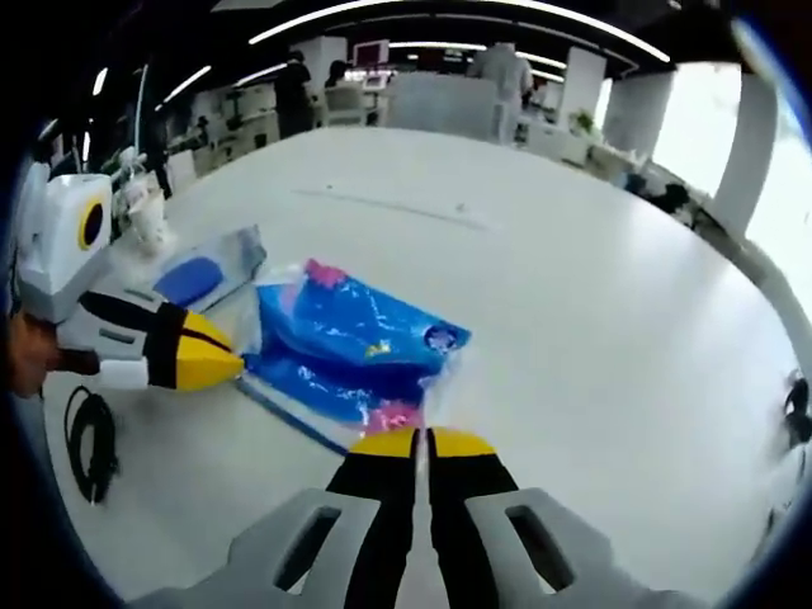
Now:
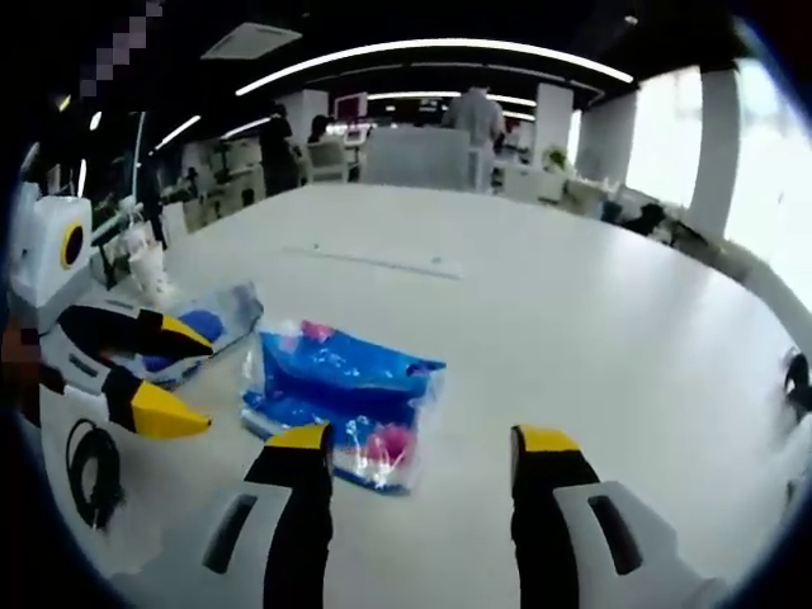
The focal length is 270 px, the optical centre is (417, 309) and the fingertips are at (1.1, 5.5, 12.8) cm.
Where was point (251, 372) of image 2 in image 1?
[249, 328]
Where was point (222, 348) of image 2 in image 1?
[221, 297]
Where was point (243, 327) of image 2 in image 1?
[244, 274]
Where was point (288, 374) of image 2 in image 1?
[284, 340]
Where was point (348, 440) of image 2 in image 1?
[351, 415]
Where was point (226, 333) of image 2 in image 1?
[226, 280]
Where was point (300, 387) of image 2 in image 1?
[298, 353]
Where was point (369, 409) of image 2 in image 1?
[378, 380]
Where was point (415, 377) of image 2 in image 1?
[433, 348]
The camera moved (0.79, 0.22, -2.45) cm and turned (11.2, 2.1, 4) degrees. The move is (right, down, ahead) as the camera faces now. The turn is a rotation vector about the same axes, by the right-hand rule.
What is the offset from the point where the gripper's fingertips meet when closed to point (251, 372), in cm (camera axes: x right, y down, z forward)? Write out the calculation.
In image 1: (249, 328)
Lens distortion: too large to triangulate
Depth ≈ 16.3 cm
Right of the camera ≈ -11.9 cm
Down from the camera ≈ 4.5 cm
From the fingertips = (right, down, depth) - fingertips = (-11.9, 4.5, 16.3) - (1.1, 5.5, 12.8) = (-13.0, -1.0, 3.5) cm
Is that point where the fingertips would close? no
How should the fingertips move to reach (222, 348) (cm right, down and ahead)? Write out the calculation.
In image 1: (221, 297)
Lens distortion: too large to triangulate
Depth ≈ 20.3 cm
Right of the camera ≈ -18.4 cm
Down from the camera ≈ 3.6 cm
From the fingertips = (right, down, depth) - fingertips = (-18.4, 3.6, 20.3) - (1.1, 5.5, 12.8) = (-19.5, -1.9, 7.5) cm
Is that point where the fingertips would close? no
